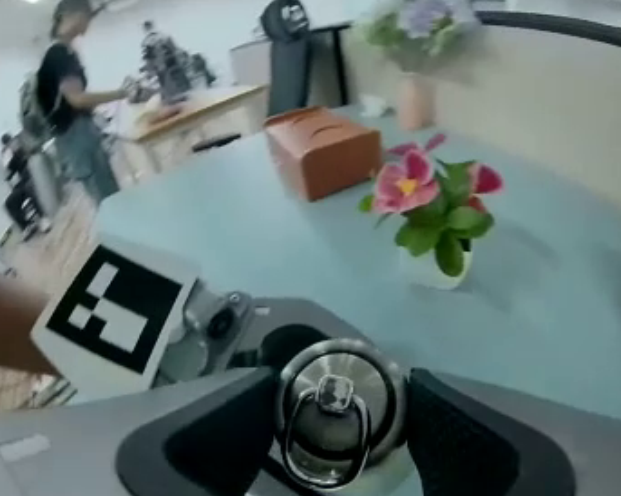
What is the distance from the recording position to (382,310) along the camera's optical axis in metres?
0.263

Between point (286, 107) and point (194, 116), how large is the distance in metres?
0.705

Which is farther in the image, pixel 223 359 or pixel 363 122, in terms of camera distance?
pixel 363 122

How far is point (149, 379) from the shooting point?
0.370 feet

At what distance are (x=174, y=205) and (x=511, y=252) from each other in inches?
22.69

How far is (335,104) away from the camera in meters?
0.888

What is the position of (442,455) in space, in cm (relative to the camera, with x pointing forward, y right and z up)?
(7.4, 4.3, -7.3)

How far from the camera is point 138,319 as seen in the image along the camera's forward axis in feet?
0.402

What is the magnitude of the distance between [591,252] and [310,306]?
363mm

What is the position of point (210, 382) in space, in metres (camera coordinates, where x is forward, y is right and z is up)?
(0.092, -0.037, -0.048)

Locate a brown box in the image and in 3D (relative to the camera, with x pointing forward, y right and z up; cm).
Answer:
(326, 152), at (39.3, 2.3, 14.3)

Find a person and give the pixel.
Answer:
(73, 122)

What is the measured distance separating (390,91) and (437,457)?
0.785 metres

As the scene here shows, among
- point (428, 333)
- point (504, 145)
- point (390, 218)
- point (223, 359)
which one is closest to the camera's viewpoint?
point (223, 359)

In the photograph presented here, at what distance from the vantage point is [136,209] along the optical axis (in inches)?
21.67

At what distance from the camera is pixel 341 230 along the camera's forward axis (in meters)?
0.365

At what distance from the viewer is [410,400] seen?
0.318ft

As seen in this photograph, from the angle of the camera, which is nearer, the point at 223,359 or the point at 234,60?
the point at 223,359

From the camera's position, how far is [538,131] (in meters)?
0.362
